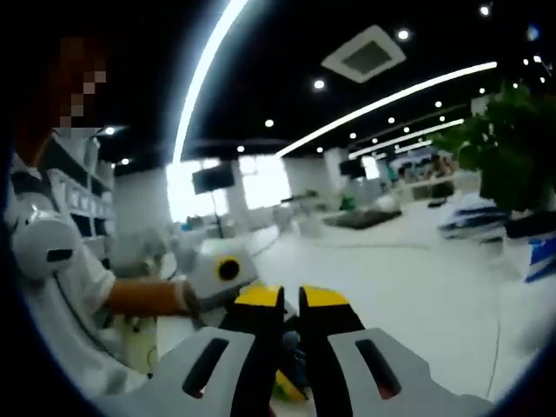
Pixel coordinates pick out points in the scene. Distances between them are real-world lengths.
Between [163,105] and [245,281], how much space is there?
322.1 cm

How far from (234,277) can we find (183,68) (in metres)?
2.630

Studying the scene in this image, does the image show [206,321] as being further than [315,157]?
No

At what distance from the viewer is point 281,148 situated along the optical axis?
5593mm

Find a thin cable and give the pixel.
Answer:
(499, 334)

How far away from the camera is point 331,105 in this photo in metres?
3.612

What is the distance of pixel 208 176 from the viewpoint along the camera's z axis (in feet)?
7.487

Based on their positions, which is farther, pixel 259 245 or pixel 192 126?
pixel 192 126

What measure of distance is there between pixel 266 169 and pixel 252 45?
149.45 inches

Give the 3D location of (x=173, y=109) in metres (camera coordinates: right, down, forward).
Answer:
(-1.912, -1.560, 2.355)

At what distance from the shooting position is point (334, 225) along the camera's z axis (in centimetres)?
82.0

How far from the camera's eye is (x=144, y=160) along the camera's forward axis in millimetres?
3428

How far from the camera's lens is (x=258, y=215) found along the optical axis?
479.4cm

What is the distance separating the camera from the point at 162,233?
3.438 m

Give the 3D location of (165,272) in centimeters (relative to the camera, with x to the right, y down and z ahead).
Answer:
(-43.4, 24.9, 51.5)

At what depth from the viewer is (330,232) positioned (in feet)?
2.368

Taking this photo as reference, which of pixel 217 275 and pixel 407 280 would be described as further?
pixel 407 280

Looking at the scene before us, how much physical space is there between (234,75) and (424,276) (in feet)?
9.750
